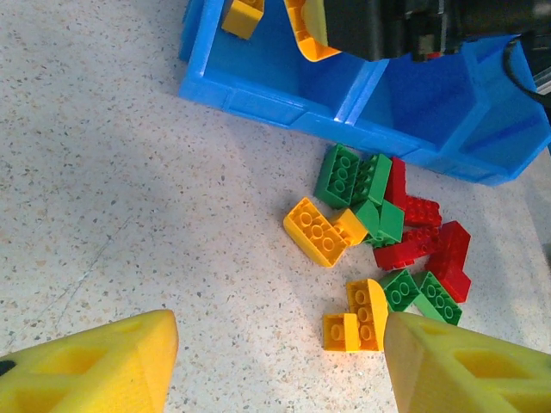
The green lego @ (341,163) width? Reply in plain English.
3.9 cm, roughly.

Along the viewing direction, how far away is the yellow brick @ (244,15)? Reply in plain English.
Approximately 33.8 cm.

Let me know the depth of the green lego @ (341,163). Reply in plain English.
That's 35.7 cm.

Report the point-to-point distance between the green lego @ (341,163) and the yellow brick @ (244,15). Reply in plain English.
That's roughly 18.1 cm.

